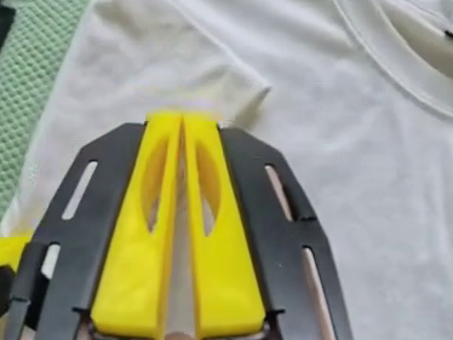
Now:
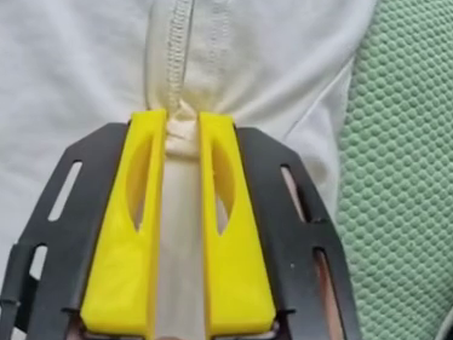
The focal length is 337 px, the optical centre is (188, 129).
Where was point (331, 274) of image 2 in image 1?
on the gripper
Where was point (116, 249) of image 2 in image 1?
moved
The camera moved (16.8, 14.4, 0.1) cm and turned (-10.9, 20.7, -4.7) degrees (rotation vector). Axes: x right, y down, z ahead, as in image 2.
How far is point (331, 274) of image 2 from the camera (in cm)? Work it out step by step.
In image 1: it moves with the camera, so can't triangulate
Depth by eye ≈ 6.7 cm
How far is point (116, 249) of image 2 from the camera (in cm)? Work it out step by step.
In image 1: it moved, so can't triangulate
Depth by eye ≈ 7.2 cm
